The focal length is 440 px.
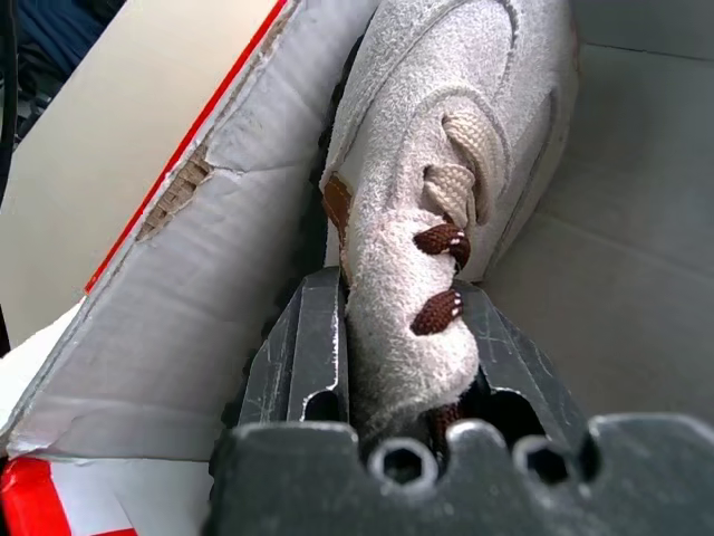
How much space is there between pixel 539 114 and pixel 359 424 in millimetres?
79

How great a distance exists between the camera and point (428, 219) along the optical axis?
75mm

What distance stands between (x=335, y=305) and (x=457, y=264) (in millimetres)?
23

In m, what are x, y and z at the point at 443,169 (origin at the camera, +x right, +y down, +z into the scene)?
(0.017, -0.018, 0.080)

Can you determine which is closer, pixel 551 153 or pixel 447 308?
pixel 447 308

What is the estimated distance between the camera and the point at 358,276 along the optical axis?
0.235ft

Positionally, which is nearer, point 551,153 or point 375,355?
point 375,355

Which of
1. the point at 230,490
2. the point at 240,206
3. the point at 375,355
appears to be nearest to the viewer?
the point at 230,490

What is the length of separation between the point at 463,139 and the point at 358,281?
3.5 centimetres

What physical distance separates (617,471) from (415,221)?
4.4cm

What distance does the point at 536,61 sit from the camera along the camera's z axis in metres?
0.093

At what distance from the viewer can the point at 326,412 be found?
2.38 inches

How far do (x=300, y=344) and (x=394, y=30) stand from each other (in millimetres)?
62

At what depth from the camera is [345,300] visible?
7.6cm

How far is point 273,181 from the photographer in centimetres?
10.8

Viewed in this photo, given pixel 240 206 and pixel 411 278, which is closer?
pixel 411 278

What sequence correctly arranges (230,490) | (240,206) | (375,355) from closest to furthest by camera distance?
(230,490) < (375,355) < (240,206)

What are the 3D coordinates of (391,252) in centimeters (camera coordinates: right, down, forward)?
(0.6, -0.2, 6.9)

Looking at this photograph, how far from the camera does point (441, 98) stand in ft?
0.269

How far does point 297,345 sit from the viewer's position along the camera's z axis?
66 mm

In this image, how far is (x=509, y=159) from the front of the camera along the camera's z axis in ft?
0.309

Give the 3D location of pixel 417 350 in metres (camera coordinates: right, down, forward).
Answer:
(0.009, 0.011, 0.061)
